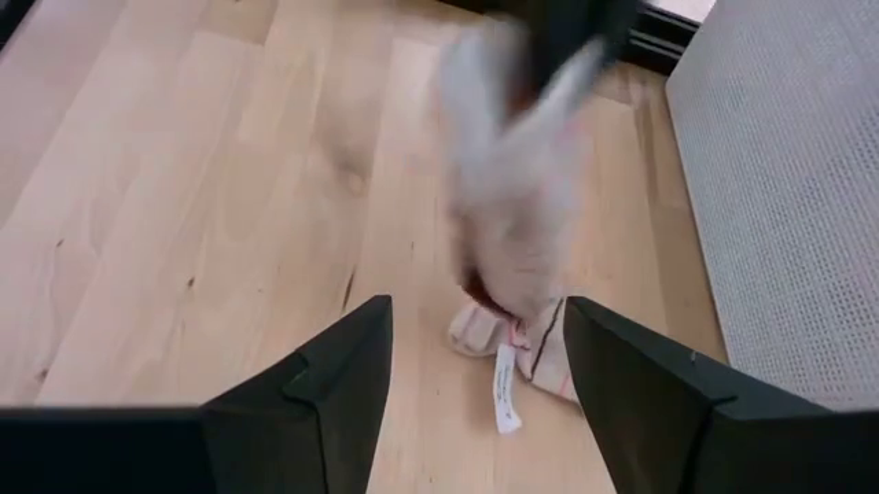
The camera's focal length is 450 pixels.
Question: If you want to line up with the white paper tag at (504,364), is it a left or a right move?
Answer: right

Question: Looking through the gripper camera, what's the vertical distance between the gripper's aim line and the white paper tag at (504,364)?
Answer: down by 11.5 cm

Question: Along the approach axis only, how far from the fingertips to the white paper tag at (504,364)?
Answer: 14.6 cm

